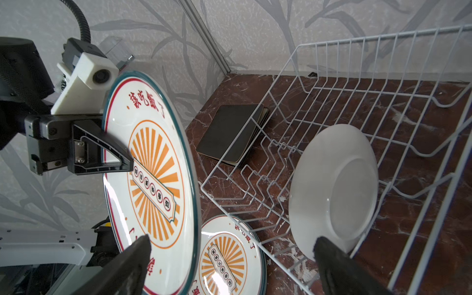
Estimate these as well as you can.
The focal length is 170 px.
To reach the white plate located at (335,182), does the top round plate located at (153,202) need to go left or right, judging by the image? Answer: Right.
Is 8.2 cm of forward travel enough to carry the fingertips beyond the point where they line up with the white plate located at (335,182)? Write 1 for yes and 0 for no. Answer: 0
